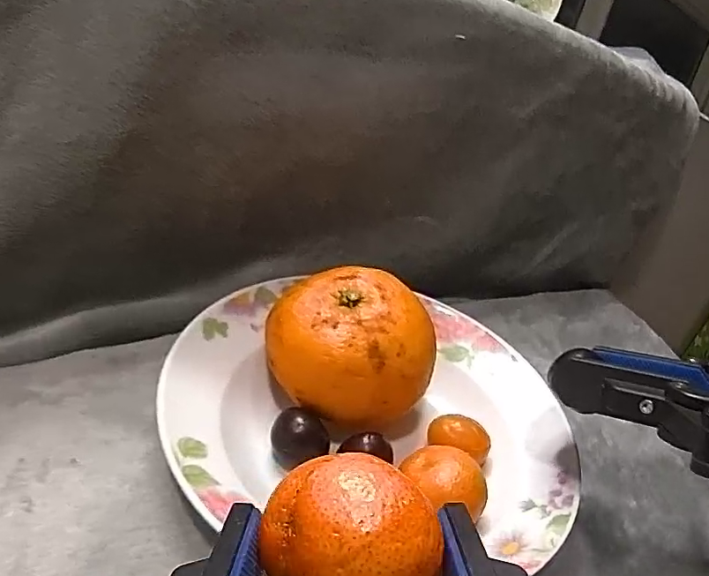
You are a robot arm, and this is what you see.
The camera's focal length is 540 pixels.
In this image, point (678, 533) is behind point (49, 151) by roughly 4.1 cm.
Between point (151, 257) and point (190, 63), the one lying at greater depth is point (151, 257).
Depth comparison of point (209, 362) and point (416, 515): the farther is point (209, 362).
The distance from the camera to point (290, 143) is 24.3 cm.
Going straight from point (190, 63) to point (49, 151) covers 6.4 cm.
